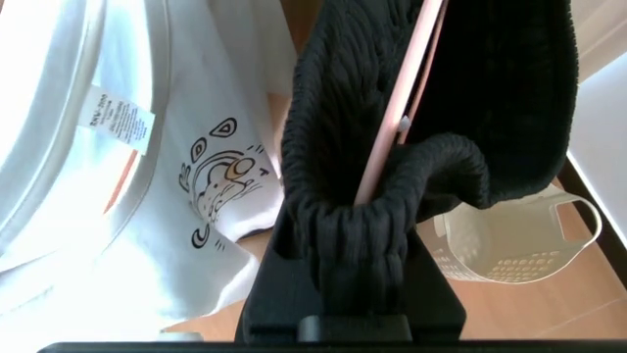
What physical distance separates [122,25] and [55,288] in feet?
0.515

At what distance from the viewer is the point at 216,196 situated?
19.42 inches

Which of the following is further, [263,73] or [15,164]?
[263,73]

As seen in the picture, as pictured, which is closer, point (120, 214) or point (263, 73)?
point (120, 214)

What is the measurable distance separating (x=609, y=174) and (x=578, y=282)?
0.452 m

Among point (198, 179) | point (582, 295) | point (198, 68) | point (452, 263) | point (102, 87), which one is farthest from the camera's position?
point (582, 295)

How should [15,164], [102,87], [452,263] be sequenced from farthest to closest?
1. [452,263]
2. [102,87]
3. [15,164]

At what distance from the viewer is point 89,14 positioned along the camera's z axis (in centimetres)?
16.4

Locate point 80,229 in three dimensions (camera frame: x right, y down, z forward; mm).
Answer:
(-134, 31, 182)

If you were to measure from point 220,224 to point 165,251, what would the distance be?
295mm

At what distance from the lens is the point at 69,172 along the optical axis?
17.4 cm

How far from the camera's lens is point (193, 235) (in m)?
0.331

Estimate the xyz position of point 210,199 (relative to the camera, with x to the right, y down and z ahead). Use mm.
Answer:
(-150, 33, 473)

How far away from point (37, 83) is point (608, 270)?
1.764 metres

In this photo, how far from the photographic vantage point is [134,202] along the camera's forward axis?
22.2cm

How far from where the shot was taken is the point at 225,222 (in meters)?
0.605

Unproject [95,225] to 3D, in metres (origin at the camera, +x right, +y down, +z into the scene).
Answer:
(-0.132, 0.029, 0.192)

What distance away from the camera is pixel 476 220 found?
3.921ft

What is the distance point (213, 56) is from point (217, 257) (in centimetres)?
25.3

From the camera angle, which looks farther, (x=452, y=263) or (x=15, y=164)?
(x=452, y=263)

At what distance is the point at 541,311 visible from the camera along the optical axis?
46.03 inches

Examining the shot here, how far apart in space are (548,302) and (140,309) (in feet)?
4.708

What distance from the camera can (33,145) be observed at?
150 mm
